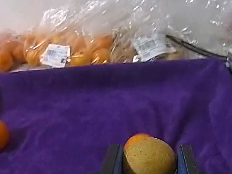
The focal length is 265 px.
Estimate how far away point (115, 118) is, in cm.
29.6
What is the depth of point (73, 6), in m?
0.45
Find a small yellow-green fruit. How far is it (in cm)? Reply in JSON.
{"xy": [149, 163], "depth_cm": 10.7}
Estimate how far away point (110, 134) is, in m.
0.28
